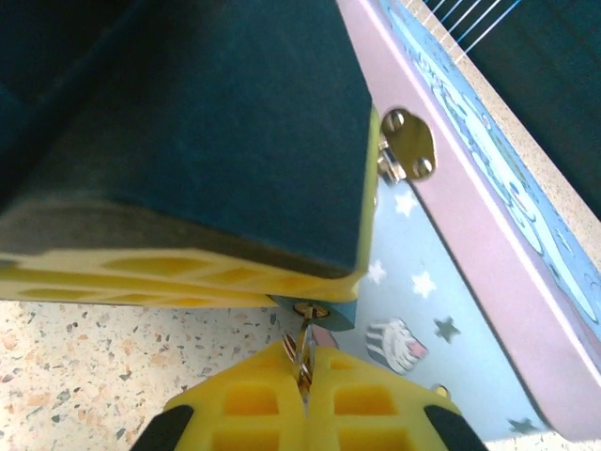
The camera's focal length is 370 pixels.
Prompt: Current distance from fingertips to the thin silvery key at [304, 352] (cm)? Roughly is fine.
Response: 1 cm

